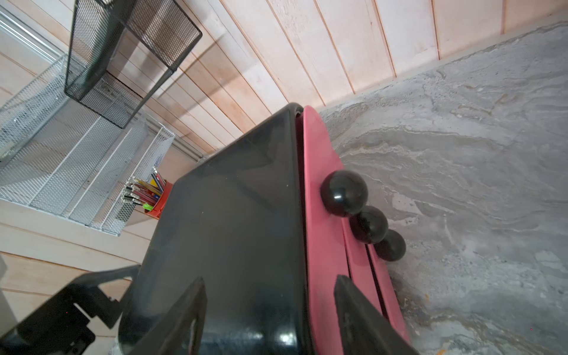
A grasp on the black knob located at [344, 193] requires a jaw opening of about 3.1 cm.
